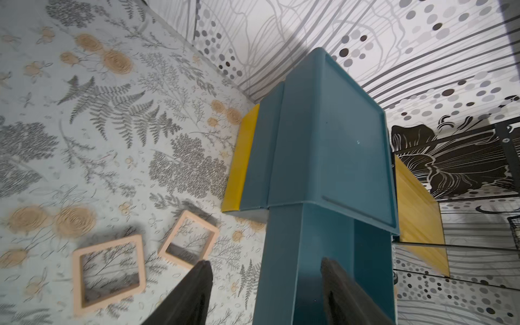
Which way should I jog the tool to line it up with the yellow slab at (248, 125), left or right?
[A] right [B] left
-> B
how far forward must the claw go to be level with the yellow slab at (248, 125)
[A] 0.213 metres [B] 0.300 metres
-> B
